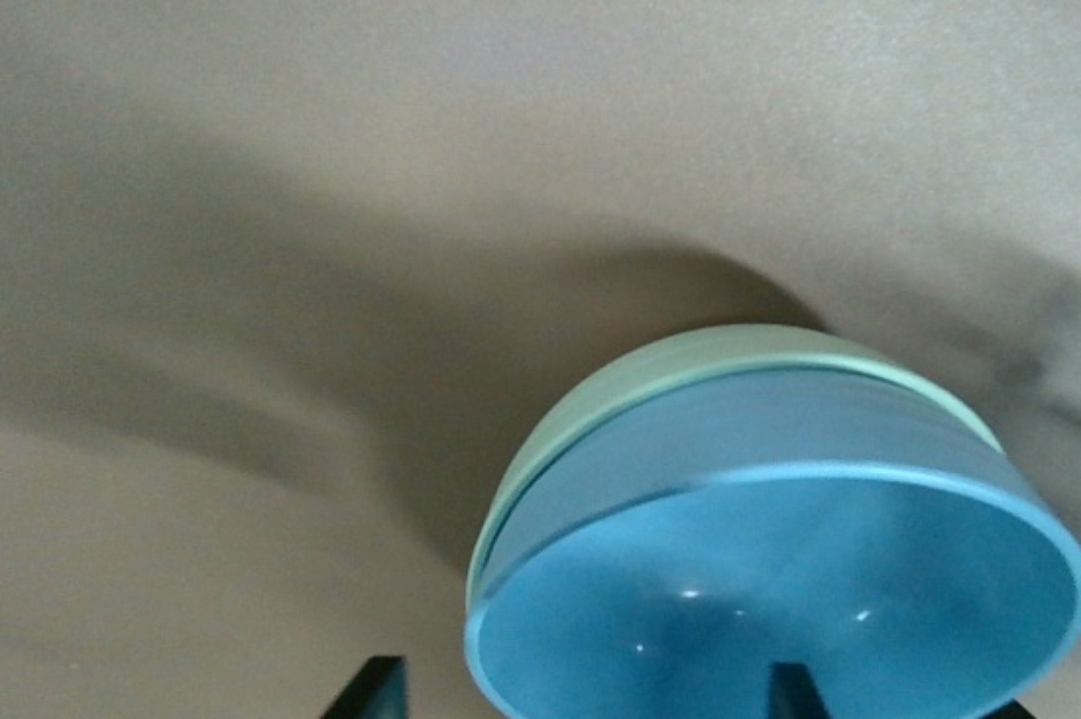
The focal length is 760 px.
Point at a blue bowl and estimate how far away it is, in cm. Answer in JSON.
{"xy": [814, 515], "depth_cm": 23.0}
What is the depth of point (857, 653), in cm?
22.4
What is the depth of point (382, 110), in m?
0.167
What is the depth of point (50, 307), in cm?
18.2
